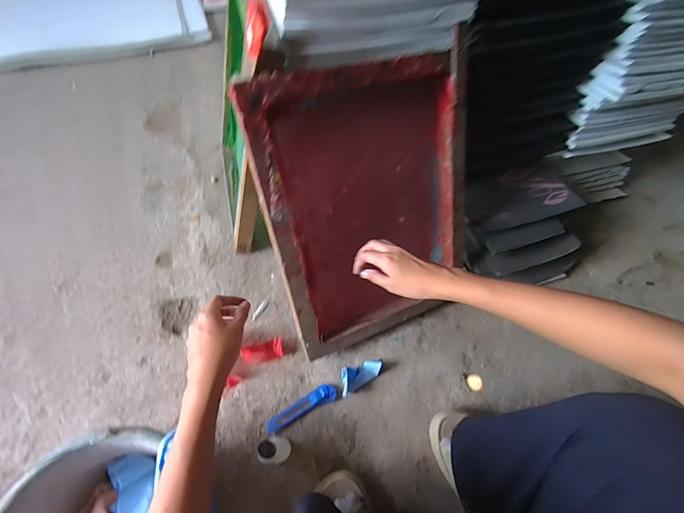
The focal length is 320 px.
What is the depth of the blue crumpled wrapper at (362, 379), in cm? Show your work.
Edge pixels: (342, 384), (381, 360)
Actual size across the view: about 8.5 cm
Size in pixels = sqrt((381 - 342)^2 + (384 - 360)^2) = 46 px
Depth = focal length * actual size / size in pixels = 320 * 8.5 / 46 = 59.1 cm
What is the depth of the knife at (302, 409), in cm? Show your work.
Edge pixels: (265, 427), (337, 388)
Actual size across the view: about 14.9 cm
Size in pixels = sqrt((337 - 265)^2 + (427 - 388)^2) = 82 px
Depth = focal length * actual size / size in pixels = 320 * 14.9 / 82 = 58.1 cm
